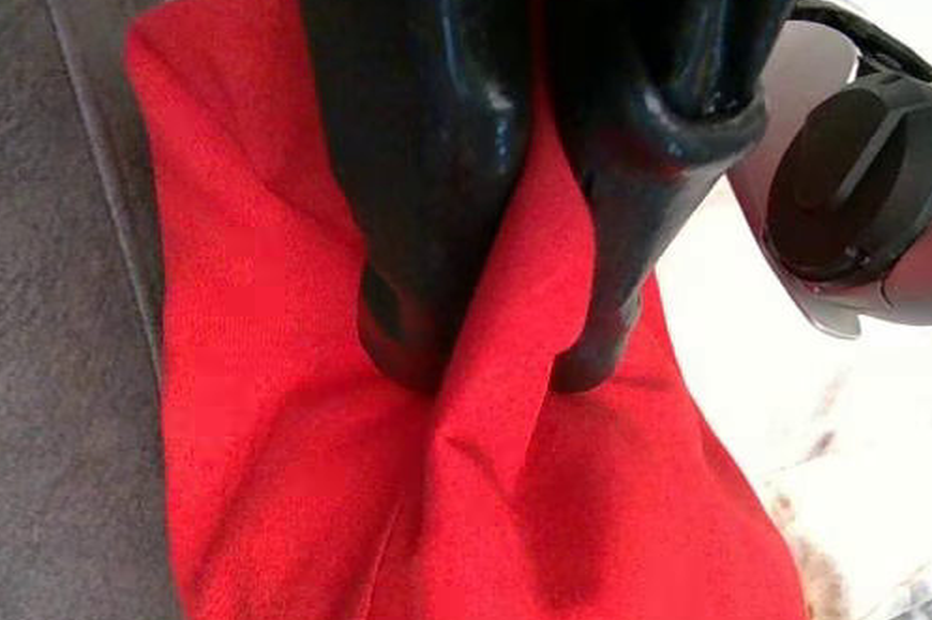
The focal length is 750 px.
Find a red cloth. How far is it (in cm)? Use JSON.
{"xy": [496, 613], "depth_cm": 7.1}
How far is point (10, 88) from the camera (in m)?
0.135
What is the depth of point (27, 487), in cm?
14.0
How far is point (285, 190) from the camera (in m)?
0.096
